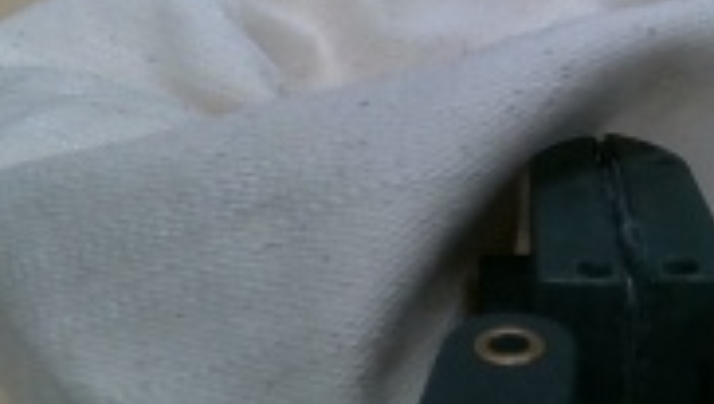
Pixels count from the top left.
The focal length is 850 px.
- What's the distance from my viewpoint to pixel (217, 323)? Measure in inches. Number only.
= 4
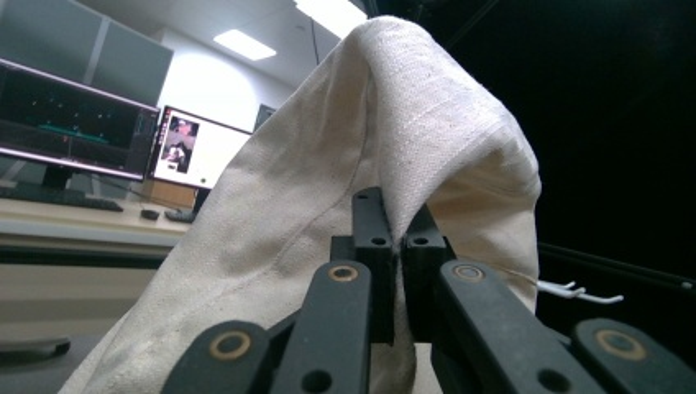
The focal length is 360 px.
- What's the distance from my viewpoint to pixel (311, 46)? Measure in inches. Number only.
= 190
